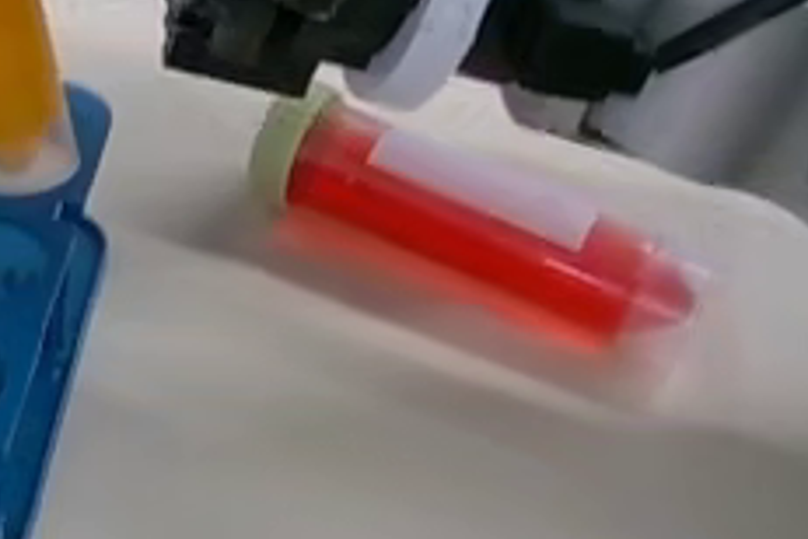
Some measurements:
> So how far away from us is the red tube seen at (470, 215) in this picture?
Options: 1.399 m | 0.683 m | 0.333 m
0.333 m
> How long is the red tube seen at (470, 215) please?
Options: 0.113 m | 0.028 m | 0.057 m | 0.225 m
0.113 m
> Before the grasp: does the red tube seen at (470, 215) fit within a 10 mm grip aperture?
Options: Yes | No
No
